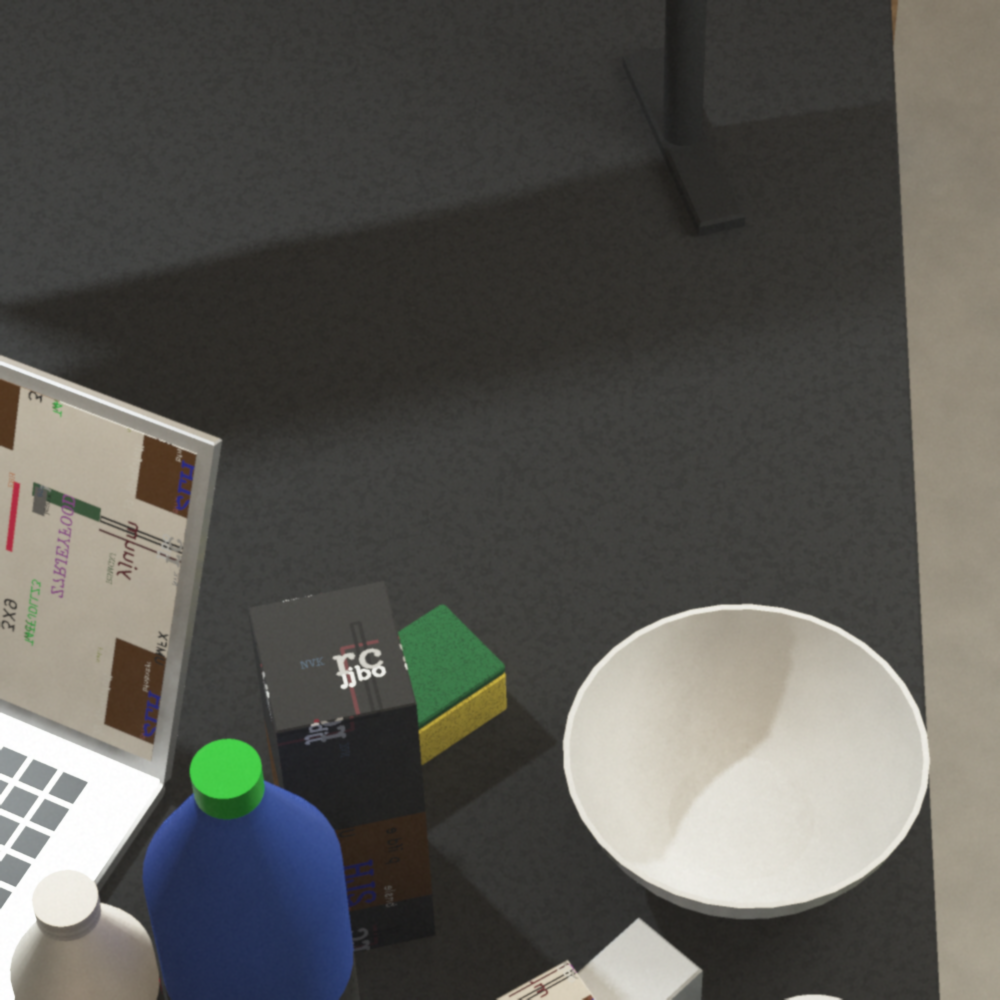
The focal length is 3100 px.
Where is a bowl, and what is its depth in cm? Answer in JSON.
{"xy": [746, 760], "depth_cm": 166.5}
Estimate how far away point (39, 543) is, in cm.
163.2
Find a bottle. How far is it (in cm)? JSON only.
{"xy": [248, 890], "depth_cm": 132.3}
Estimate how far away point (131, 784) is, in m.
1.656
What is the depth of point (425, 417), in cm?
182.7
